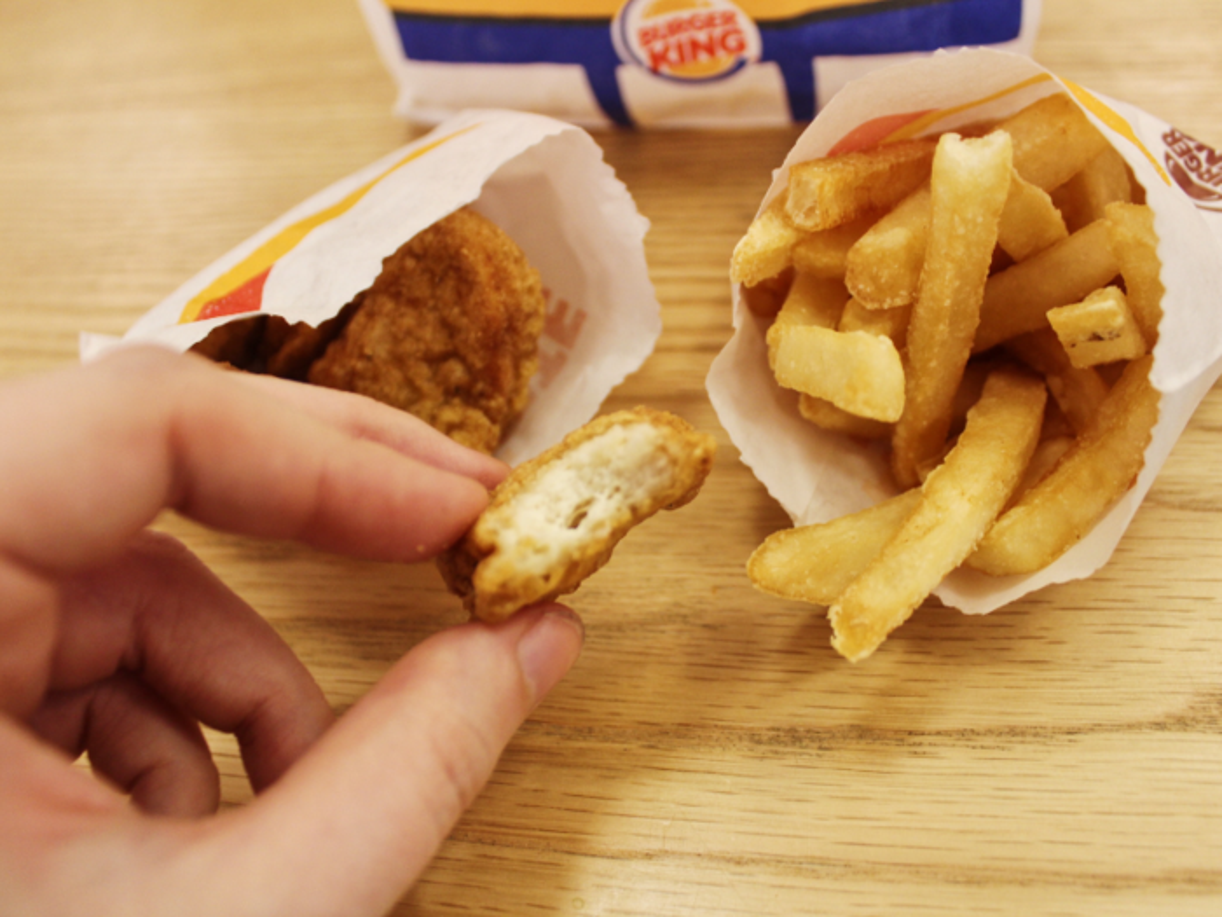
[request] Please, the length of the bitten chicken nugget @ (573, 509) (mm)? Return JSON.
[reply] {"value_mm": 42}
